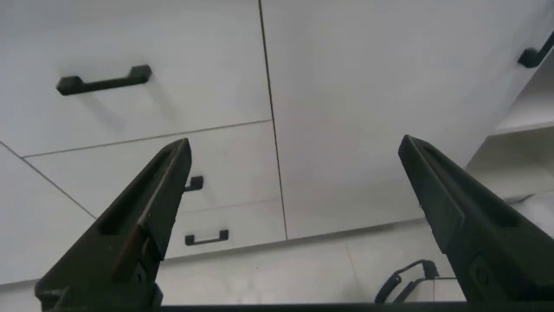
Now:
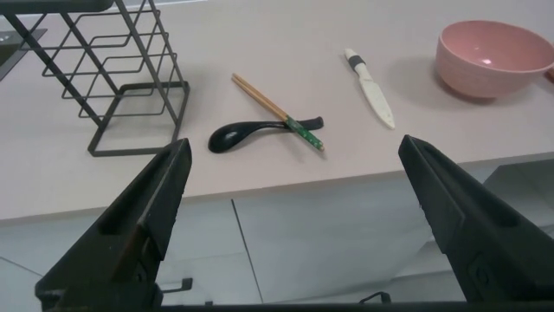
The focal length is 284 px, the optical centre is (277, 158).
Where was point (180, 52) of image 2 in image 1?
out of view
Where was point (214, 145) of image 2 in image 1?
out of view
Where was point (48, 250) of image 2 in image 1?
[7, 77]
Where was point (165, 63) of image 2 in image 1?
out of view
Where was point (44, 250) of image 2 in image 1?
[2, 79]
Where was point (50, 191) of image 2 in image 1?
out of view
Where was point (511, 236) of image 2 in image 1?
on the gripper
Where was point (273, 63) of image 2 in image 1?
out of view
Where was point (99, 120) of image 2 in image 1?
out of view
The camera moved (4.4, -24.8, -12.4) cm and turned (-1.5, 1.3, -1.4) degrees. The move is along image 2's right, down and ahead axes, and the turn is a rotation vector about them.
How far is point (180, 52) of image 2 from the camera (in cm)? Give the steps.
Match in image 1: out of view, so can't triangulate
Estimated depth ≈ 56.9 cm
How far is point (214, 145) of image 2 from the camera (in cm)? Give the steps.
Match in image 1: out of view, so can't triangulate
Estimated depth ≈ 37.2 cm
